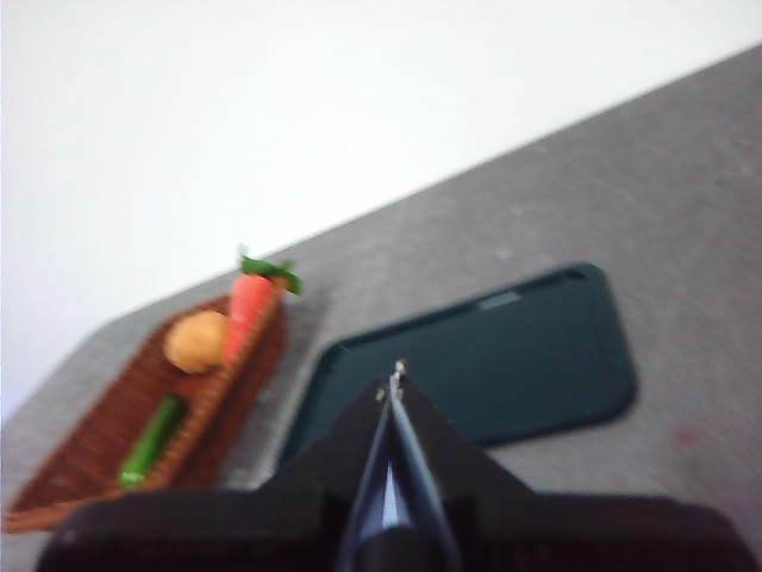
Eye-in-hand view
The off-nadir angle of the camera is 65°.
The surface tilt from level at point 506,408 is 2°.
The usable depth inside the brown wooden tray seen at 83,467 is 5.5 centimeters.
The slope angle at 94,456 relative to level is 69°.
